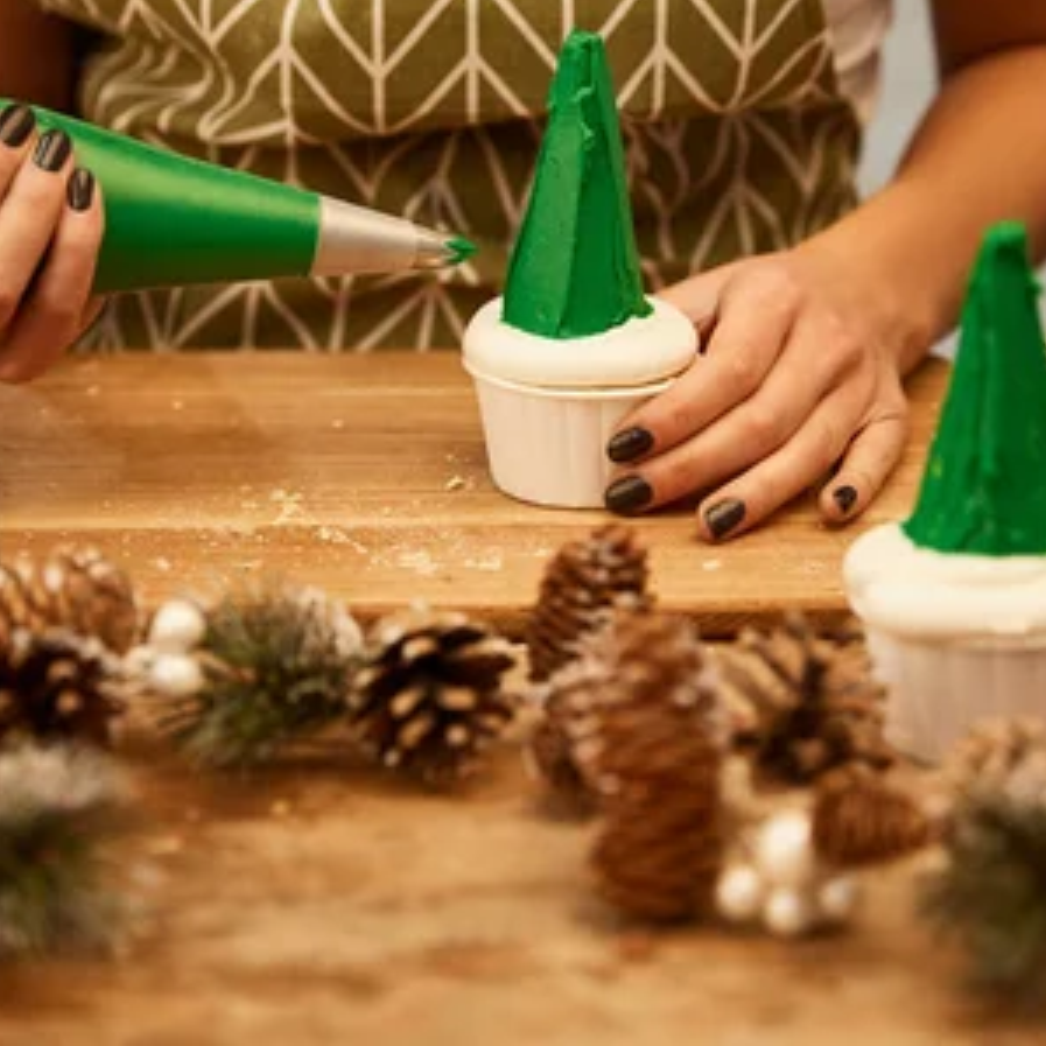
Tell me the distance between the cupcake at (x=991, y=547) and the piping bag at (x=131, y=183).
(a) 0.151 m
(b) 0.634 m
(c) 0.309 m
(c) 0.309 m
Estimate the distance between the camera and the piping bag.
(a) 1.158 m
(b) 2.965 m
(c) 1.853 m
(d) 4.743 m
(a) 1.158 m
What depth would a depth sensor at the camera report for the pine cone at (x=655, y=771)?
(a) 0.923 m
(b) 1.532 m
(a) 0.923 m
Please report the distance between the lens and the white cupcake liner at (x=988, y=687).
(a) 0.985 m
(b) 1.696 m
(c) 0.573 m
(a) 0.985 m
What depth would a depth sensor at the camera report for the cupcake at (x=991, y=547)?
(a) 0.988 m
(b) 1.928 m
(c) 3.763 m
(a) 0.988 m
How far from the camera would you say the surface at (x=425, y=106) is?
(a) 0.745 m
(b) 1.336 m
(b) 1.336 m
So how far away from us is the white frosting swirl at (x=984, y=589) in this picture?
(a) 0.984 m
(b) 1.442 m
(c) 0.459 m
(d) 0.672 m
(a) 0.984 m
